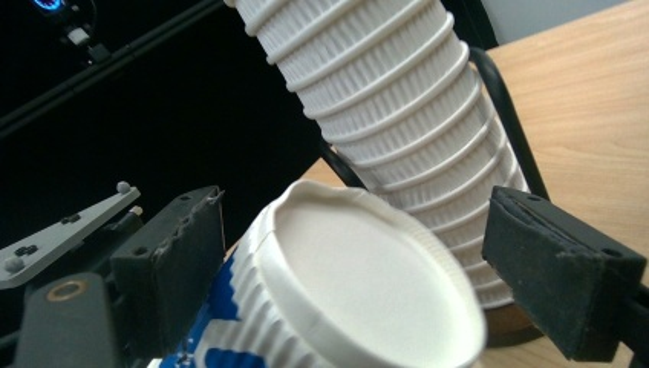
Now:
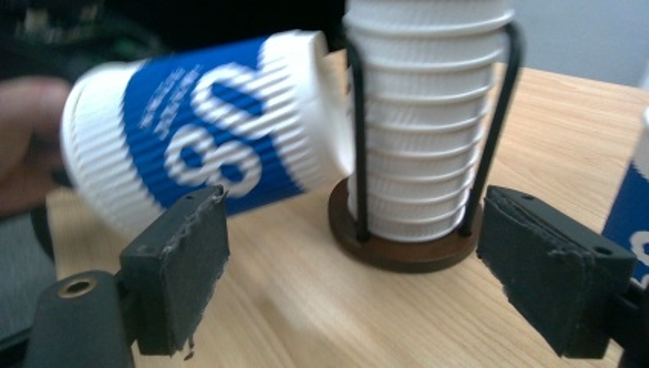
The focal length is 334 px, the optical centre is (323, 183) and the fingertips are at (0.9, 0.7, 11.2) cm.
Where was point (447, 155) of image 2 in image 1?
[479, 179]
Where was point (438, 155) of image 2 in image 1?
[468, 184]
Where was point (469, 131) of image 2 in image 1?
[488, 140]
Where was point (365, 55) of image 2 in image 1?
[324, 140]
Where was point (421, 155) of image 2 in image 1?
[449, 198]
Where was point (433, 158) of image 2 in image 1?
[466, 190]
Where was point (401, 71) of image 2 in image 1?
[371, 133]
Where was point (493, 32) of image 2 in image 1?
[445, 42]
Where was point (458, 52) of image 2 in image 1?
[418, 84]
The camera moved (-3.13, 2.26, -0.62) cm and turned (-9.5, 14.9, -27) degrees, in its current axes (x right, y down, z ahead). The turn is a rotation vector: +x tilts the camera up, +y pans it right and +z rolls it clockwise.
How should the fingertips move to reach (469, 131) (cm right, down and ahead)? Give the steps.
Same point in image 1: (488, 140)
Lens distortion: small
Corrected for the turn = (488, 140) rotated by (9.5, -14.9, 27) degrees = (408, 146)
Parallax in x = 408 - 469 = -61 px
Pixels from centre = 408 - 323 = 85 px
Depth = (focal length * move right - pixels from centre * move ahead) / parallax = (334 * (-3.13) - 85 * (-0.62)) / (-61) = (-1045.42 - (-52.7)) / (-61) = -992.72 / (-61) = 16.3 cm
Right of the camera = (x - centre x) * depth / focal length = (469 - 323) * 16.3 / 334 = 7.1 cm
Down from the camera = (y - centre y) * depth / focal length = (131 - 183) * 16.3 / 334 = -2.5 cm
Offset = (right, down, depth) - fingertips = (7.1, -2.5, 16.3) - (0.9, 0.7, 11.2) = (6.2, -3.2, 5.1) cm
Between the fingers? no
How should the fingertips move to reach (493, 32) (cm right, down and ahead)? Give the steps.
Same point in image 1: (445, 42)
Lens distortion: small
Corrected for the turn = (445, 42) rotated by (9.5, -14.9, 27) degrees = (422, 41)
Parallax in x = 422 - 493 = -71 px
Pixels from centre = 422 - 323 = 99 px
Depth = (focal length * move right - pixels from centre * move ahead) / parallax = (334 * (-3.13) - 99 * (-0.62)) / (-71) = (-1045.42 - (-61.38)) / (-71) = -984.04 / (-71) = 13.9 cm
Right of the camera = (x - centre x) * depth / focal length = (493 - 323) * 13.9 / 334 = 7.1 cm
Down from the camera = (y - centre y) * depth / focal length = (32 - 183) * 13.9 / 334 = -6.3 cm
Offset = (right, down, depth) - fingertips = (7.1, -6.3, 13.9) - (0.9, 0.7, 11.2) = (6.2, -7.0, 2.7) cm
Between the fingers? no
